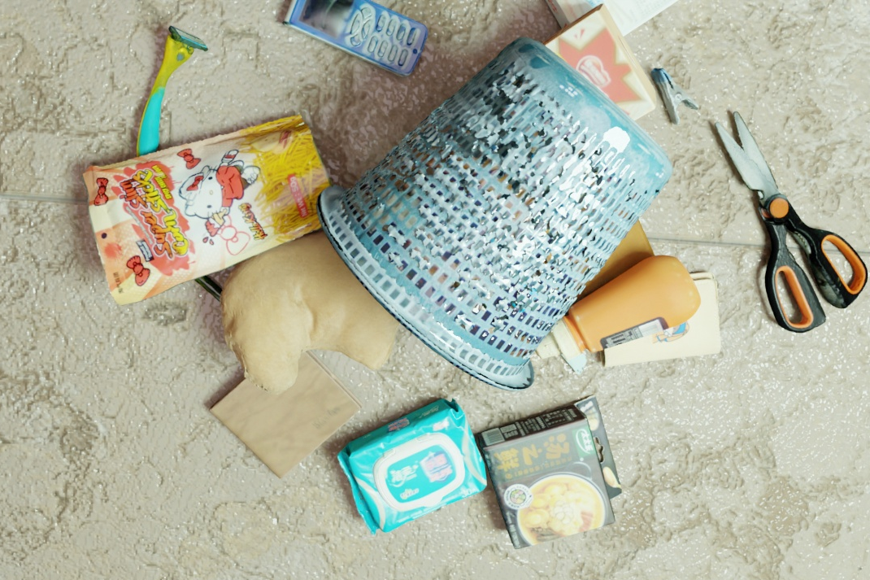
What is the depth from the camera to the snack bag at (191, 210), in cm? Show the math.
Edge pixels: (95, 238), (329, 180)
Actual size across the view ≈ 21.1 cm
Size in pixels = √((329 − 95)² + (238 − 180)²) = 241 px
Focal length ≈ 750 px
Depth = focal length × actual size / size in pixels = 750 × 21.1 / 241 = 65.7 cm
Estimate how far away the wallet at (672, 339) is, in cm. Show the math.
Edge pixels: (603, 351), (720, 351)
Actual size across the view ≈ 11.3 cm
Size in pixels = 720 − 603 = 117 px
Depth = focal length × actual size / size in pixels = 750 × 11.3 / 117 = 72.4 cm
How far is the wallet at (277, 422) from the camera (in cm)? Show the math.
Edge pixels: (246, 447), (331, 373)
Actual size across the view ≈ 10.9 cm
Size in pixels = √((331 − 246)² + (447 − 373)²) = 113 px
Depth = focal length × actual size / size in pixels = 750 × 10.9 / 113 = 72.3 cm
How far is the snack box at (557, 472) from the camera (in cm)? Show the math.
Edge pixels: (534, 414), (574, 534)
Actual size across the view ≈ 12.5 cm
Size in pixels = √((574 − 534)² + (534 − 414)²) = 126 px
Depth = focal length × actual size / size in pixels = 750 × 12.5 / 126 = 74.4 cm
